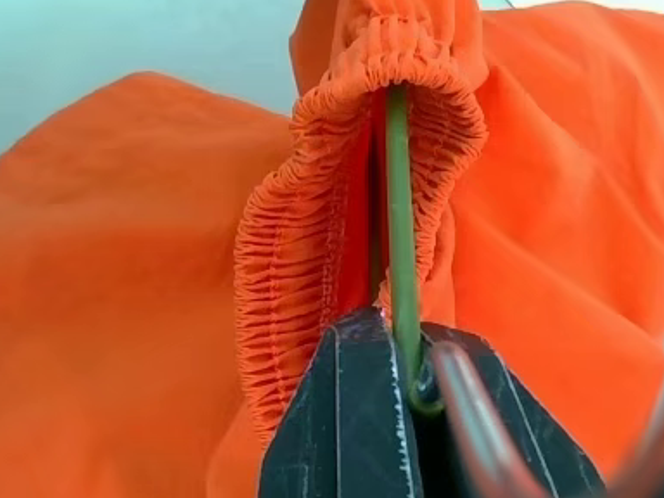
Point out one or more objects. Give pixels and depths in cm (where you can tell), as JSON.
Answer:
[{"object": "thin olive wire hanger", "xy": [400, 201]}, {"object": "gathered waistband", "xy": [322, 220], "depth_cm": 11.1}]

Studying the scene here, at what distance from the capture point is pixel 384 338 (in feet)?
0.26

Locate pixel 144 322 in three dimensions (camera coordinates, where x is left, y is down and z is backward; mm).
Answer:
(60, 24, -220)

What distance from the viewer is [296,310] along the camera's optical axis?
0.12m

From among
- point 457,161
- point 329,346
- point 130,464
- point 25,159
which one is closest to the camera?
point 329,346

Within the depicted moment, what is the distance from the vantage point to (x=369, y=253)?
0.373 ft

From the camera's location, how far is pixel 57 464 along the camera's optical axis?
0.608 feet

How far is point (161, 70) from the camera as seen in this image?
364 mm

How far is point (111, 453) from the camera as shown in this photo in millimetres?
187

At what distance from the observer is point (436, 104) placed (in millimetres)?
105

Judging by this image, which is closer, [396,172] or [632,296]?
[396,172]

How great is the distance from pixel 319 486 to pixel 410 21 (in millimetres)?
71

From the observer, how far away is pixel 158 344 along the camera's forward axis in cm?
21.2

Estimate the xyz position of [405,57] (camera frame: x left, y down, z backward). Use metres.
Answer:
(-0.011, -0.027, -0.098)

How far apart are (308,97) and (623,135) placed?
14.4 centimetres

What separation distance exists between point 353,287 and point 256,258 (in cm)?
1.7

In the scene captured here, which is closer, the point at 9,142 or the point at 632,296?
the point at 632,296

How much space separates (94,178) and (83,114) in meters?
0.04
